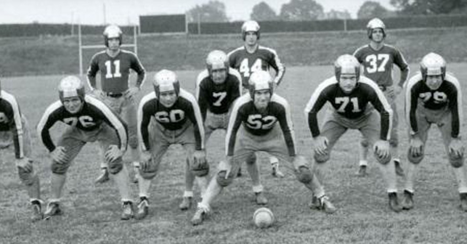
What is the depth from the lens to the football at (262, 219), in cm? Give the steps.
Edge pixels: (252, 217), (274, 217)
Real span parallel to the image plane ≈ 25.0 cm
Span in pixels = 274 - 252 = 22 px
Focal length ≈ 610 px
Depth = focal length * real span / span in pixels = 610 * 25.0 / 22 = 693.2 cm
